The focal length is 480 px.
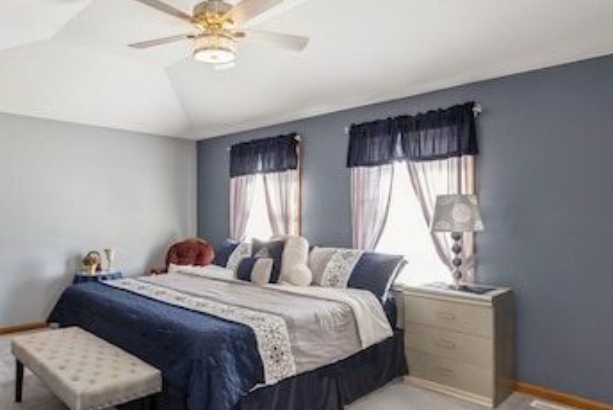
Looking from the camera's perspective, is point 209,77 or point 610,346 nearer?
point 610,346

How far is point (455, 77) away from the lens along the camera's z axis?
4.07 m

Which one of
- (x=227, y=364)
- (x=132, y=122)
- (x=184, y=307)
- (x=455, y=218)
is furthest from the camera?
(x=132, y=122)

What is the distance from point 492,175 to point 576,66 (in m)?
0.92

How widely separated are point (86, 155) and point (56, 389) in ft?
11.8

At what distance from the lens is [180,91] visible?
5.43 metres

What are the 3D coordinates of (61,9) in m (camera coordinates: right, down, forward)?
(-1.74, -1.37, 3.20)

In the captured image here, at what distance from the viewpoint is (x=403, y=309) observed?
12.9ft

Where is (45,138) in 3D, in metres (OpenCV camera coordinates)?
(-2.93, -0.75, 5.02)

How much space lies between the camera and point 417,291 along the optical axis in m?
3.85

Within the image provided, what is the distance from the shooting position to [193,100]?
5.53 metres

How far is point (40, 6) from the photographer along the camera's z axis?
3.02 metres

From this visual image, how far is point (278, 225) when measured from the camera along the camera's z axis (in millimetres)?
5477

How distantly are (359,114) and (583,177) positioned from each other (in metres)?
2.04

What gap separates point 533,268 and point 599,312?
0.49m

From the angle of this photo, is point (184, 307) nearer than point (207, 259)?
Yes

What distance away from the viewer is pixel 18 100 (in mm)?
4604

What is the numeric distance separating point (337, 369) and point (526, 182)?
6.55ft

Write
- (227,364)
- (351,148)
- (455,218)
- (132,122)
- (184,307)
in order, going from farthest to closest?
(132,122)
(351,148)
(455,218)
(184,307)
(227,364)

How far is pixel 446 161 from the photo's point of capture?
166 inches

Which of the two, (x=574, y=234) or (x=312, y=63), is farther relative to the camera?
(x=312, y=63)

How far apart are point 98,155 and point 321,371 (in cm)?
390

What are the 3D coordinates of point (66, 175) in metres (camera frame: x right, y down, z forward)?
(-2.78, -0.34, 5.20)
